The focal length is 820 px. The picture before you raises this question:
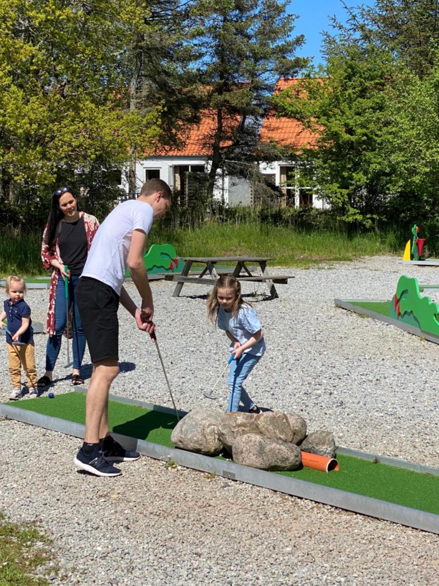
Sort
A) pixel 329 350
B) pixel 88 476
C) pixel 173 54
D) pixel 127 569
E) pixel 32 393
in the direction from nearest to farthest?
pixel 127 569, pixel 88 476, pixel 32 393, pixel 329 350, pixel 173 54

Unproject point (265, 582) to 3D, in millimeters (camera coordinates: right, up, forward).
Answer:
(219, -1365, 3815)

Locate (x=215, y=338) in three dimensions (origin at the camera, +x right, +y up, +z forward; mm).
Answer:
(-55, -588, 10424)

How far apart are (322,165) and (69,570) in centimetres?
2237

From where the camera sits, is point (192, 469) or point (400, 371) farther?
point (400, 371)

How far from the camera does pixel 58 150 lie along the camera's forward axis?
18314 millimetres

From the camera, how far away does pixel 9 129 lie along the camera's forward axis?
17439mm

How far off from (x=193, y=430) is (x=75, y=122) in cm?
1415

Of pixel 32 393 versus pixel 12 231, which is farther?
pixel 12 231

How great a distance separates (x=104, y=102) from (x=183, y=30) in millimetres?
8060

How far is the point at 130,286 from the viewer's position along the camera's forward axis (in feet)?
54.3

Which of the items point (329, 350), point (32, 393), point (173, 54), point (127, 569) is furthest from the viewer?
point (173, 54)

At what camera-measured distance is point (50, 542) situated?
4.22 m

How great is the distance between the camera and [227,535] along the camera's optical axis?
4.35 m

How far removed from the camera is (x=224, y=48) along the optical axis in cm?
2794

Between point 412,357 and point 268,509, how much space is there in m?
4.97

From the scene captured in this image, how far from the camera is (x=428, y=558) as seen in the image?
4067 millimetres

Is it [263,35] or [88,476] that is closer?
[88,476]

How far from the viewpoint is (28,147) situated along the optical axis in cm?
1815

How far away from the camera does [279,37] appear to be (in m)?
28.4

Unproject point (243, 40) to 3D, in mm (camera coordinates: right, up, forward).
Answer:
(808, 8503, 27856)

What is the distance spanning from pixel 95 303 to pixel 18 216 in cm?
1627

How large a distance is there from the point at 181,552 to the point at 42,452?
6.27 ft
